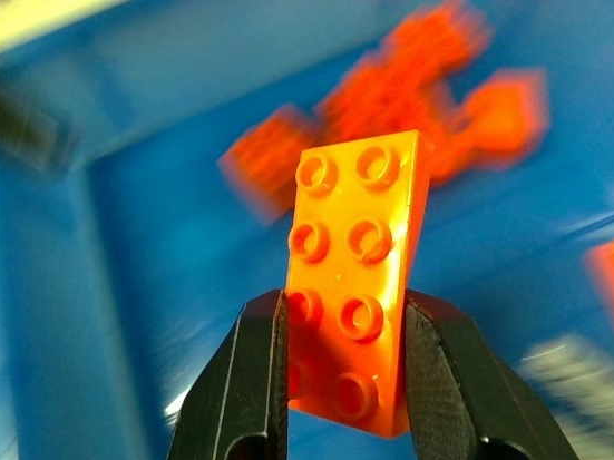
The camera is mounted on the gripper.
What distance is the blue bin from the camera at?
7 in
